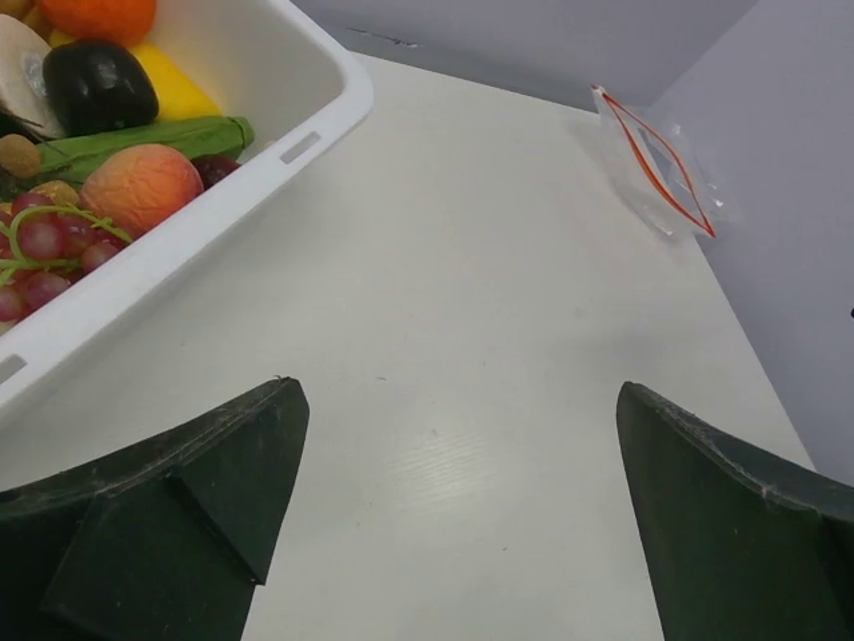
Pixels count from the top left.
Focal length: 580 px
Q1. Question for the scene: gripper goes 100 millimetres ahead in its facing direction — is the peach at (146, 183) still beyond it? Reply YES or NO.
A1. YES

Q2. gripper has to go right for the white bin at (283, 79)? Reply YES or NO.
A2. NO

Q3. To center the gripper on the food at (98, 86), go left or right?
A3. left

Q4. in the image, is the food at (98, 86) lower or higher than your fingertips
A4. higher

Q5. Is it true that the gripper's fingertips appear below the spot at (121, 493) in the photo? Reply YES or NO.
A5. NO

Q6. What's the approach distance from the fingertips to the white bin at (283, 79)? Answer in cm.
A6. about 33 centimetres

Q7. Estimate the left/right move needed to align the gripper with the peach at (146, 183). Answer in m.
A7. left: 0.18 metres

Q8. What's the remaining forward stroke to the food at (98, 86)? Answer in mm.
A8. about 268 millimetres

